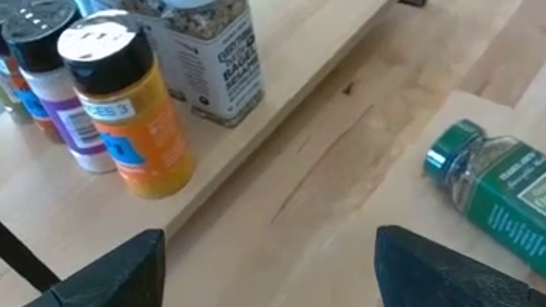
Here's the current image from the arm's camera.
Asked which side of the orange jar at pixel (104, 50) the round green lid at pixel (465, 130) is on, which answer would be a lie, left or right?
left
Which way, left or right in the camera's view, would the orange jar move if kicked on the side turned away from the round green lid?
right
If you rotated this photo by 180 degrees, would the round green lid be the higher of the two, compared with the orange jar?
yes
